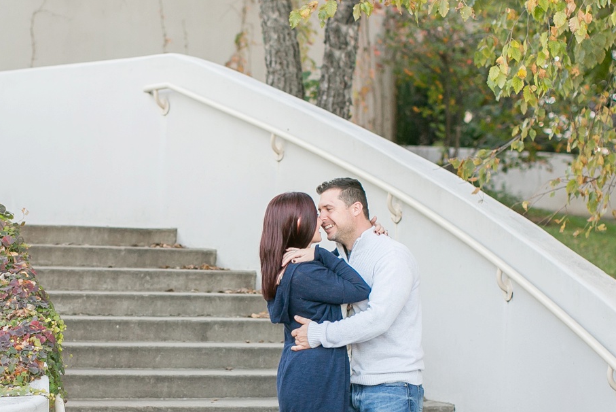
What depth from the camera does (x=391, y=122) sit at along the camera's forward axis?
49.3ft

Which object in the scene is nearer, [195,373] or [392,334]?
[392,334]

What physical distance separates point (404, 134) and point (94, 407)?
10.0m

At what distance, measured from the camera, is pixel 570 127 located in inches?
294

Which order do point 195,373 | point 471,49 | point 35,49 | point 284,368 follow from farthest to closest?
point 471,49
point 35,49
point 195,373
point 284,368

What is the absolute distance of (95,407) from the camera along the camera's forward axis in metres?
5.45

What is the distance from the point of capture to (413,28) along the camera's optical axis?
586 inches

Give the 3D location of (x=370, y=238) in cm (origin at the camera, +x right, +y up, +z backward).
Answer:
(25, -13, -456)

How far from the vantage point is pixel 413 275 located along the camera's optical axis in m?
4.45

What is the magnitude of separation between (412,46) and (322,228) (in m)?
10.3

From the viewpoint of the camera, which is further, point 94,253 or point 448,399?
point 94,253

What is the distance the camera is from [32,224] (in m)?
7.58

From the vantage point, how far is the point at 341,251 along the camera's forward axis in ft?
17.9

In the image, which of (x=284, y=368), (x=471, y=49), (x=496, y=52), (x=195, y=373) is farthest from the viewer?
(x=471, y=49)

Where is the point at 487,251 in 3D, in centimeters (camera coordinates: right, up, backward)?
(86, -22, -559)

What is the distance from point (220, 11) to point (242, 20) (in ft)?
0.96

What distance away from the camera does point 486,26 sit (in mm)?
11990

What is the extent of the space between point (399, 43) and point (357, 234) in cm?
1028

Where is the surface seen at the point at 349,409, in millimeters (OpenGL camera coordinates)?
(163, -800, -4420)

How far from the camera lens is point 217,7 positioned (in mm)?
12607

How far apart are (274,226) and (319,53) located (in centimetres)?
957

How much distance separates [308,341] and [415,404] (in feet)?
1.69

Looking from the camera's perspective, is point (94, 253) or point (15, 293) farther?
point (94, 253)
